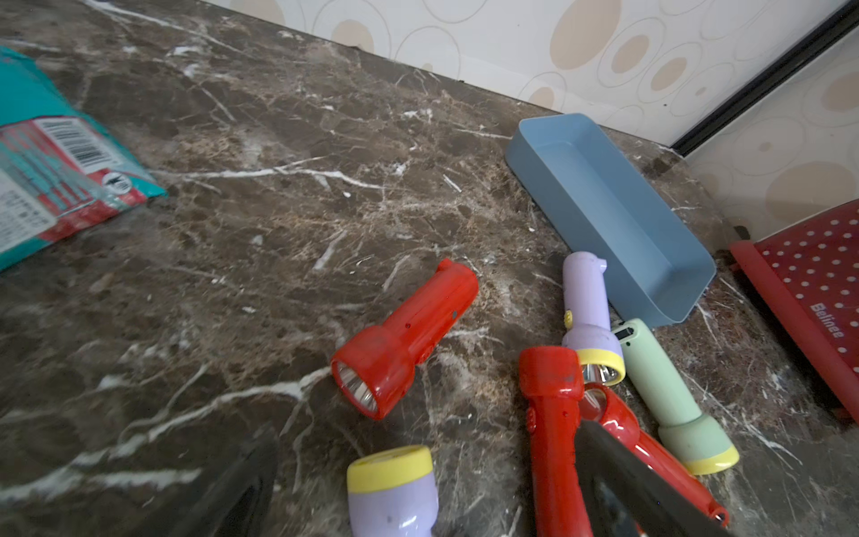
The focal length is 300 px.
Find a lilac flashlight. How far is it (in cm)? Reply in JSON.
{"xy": [588, 338], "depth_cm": 24.8}
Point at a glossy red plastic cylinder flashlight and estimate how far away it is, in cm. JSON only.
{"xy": [550, 370], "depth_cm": 21.8}
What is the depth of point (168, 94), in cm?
24.5
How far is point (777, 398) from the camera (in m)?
0.379
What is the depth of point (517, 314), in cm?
28.1
